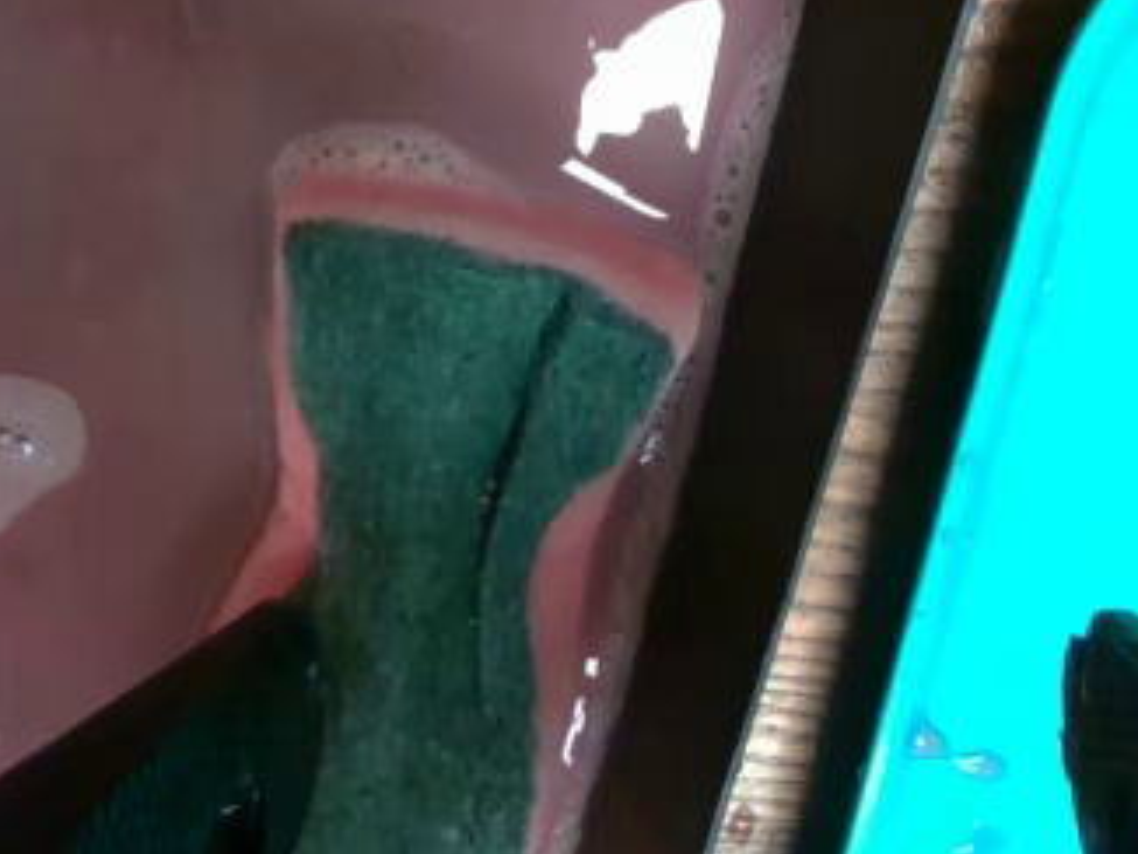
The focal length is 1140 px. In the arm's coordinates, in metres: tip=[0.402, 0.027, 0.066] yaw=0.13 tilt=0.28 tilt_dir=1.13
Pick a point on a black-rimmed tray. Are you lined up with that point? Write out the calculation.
Black-rimmed tray: at (880, 152)
Going straight down, the gripper lands at: (615, 391)
Offset right in the picture ~ 0.028 m
Offset up in the picture ~ 0.038 m
Picture right, in the arm's axes = (cos(yaw), sin(yaw)) = (cos(0.13), sin(0.13)) = (0.992, 0.130)
Picture up, in the arm's axes = (-sin(yaw), cos(yaw)) = (-0.130, 0.992)
Move = offset right * picture right + offset up * picture up = 0.028 * (0.992, 0.130) + 0.038 * (-0.130, 0.992) = (0.023, 0.041) m
Target = tip + move = (0.402, 0.027) + (0.023, 0.041) = (0.425, 0.068) m
Length of the move = sqrt(0.023**2 + 0.041**2) = 0.047 m
Lined up (within 0.02 m)? 0.047 >= 0.02, so no
